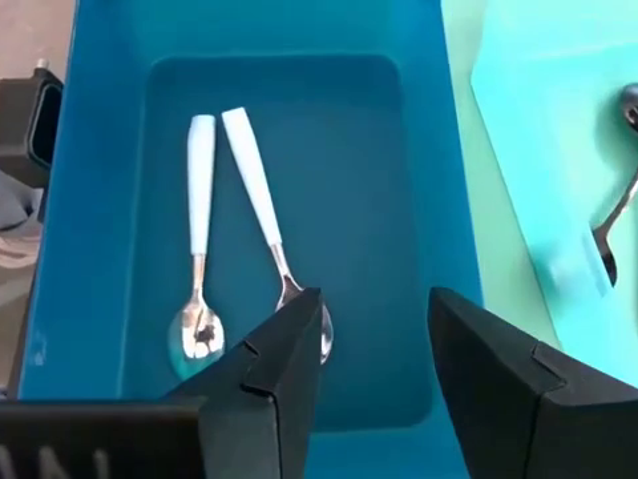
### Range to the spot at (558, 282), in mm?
Estimated at 221 millimeters.

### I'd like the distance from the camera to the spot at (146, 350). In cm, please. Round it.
That's 24 centimeters.

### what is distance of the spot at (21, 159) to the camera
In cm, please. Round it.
Estimated at 22 centimeters.

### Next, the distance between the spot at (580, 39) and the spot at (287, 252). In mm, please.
Approximately 239 millimeters.

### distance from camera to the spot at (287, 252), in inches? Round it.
Looks like 10 inches.

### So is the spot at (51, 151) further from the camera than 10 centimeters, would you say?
Yes

